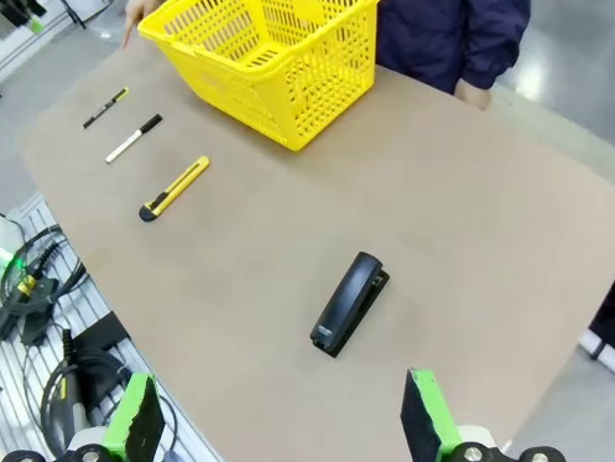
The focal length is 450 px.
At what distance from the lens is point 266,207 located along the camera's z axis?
25.15 inches

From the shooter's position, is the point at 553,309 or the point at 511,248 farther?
the point at 511,248

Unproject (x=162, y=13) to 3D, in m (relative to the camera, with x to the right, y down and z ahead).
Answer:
(-0.246, -0.382, 0.690)

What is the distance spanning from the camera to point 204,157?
715 mm

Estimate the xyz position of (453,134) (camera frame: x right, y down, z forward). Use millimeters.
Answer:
(217, -143, 633)

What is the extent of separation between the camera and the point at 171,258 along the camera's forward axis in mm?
631

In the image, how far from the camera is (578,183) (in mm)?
541

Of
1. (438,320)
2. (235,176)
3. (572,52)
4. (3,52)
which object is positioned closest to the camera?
(438,320)

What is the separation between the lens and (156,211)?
676 millimetres

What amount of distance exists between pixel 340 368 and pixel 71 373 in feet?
1.599

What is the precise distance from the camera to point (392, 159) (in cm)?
63.4

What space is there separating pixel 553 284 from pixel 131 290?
56.8cm

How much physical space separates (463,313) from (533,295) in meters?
0.090

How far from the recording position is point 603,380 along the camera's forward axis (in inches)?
45.07

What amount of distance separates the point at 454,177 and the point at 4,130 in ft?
11.811

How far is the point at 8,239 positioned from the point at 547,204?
1100 millimetres

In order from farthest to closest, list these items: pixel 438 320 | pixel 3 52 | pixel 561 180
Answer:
pixel 3 52 > pixel 561 180 > pixel 438 320

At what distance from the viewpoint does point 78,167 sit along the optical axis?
810 millimetres

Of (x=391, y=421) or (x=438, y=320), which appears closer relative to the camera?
(x=391, y=421)

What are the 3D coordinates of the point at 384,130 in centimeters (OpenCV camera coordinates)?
(11.8, -15.2, 66.7)

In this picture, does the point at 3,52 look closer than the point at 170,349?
No

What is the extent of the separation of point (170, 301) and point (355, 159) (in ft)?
1.092

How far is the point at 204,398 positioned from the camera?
1.649 ft
